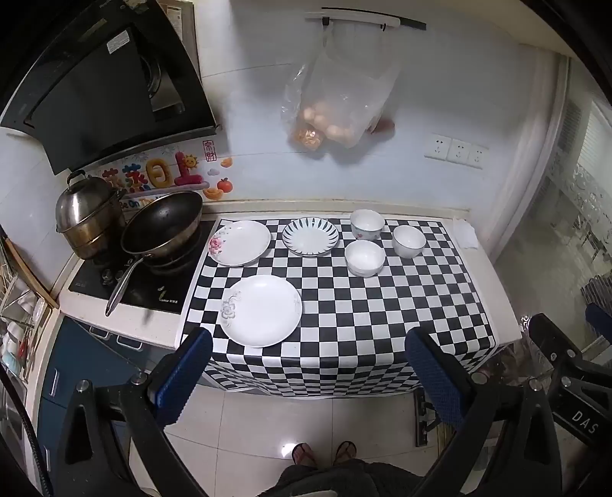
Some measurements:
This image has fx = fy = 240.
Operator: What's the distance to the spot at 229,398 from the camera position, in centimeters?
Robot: 107 centimeters.
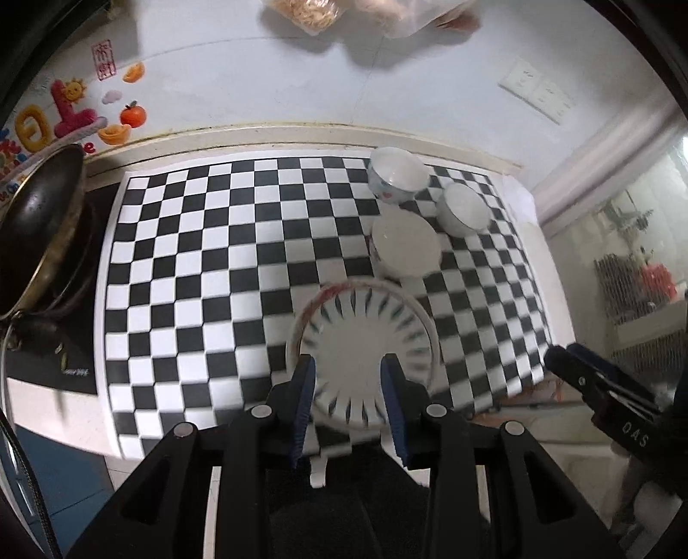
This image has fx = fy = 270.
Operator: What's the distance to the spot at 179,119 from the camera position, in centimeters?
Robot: 34 centimeters.
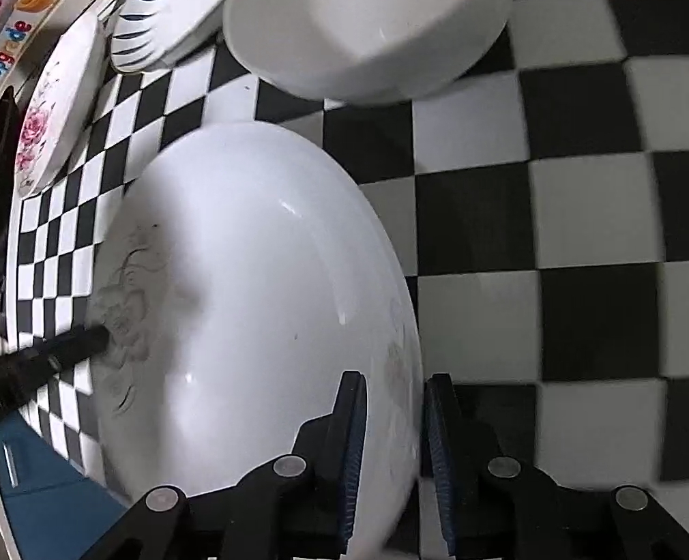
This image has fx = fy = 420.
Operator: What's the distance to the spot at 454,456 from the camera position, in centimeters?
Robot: 8 centimeters.
